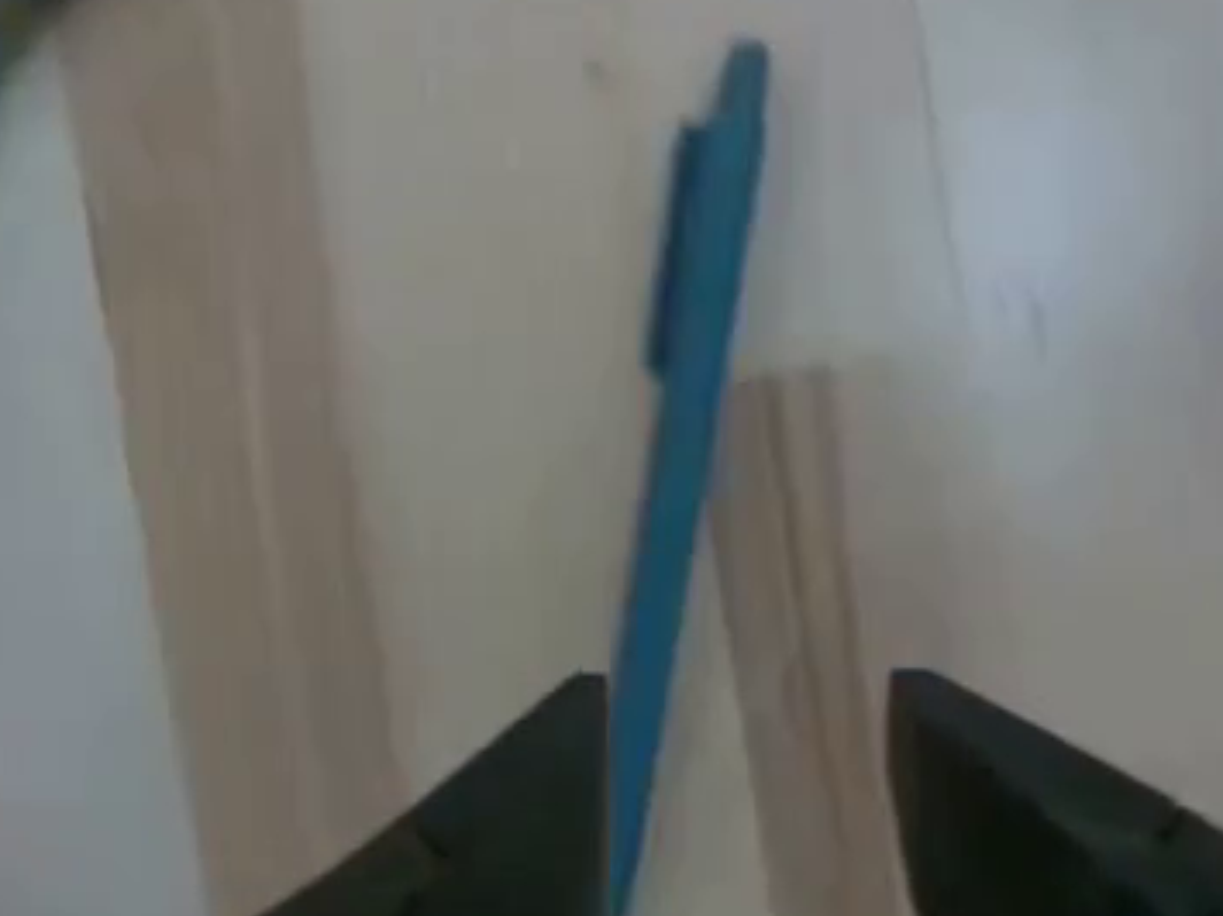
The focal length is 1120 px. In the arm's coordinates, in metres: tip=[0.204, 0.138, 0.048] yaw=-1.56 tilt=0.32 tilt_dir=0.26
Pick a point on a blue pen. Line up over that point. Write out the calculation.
Blue pen: at (683, 442)
Where the gripper would land: (744, 616)
Error right in the image ≈ -0.010 m
Error up in the image ≈ 0.027 m
Image right, in the arm's axes = (cos(yaw), sin(yaw)) = (cos(-1.56), sin(-1.56)) = (0.011, -1.000)
Image up, in the arm's axes = (-sin(yaw), cos(yaw)) = (1.000, 0.011)
Move = error right × image right + error up × image up = -0.010 × (0.011, -1.000) + 0.027 × (1.000, 0.011) = (0.027, 0.010) m
New position = tip + move = (0.204, 0.138) + (0.027, 0.010) = (0.231, 0.148) m
Distance to move = √(0.027² + 0.010²) = 0.029 m
Lined up before moving (within 0.02 m)? 0.029 ≥ 0.02, so no
